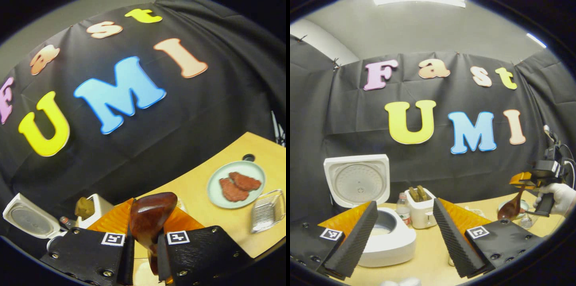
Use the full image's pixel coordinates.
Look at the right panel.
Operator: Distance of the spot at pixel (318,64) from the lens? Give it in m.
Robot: 0.539 m, roughly.
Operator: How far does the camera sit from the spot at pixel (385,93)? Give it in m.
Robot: About 0.847 m.
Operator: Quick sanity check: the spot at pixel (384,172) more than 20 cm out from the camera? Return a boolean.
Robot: True
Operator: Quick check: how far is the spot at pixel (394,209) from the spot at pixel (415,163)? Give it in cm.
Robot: Roughly 40.0 cm.
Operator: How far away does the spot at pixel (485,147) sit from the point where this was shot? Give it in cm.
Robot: The depth is 90.0 cm.
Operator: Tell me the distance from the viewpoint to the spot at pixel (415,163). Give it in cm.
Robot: 85.8 cm or so.
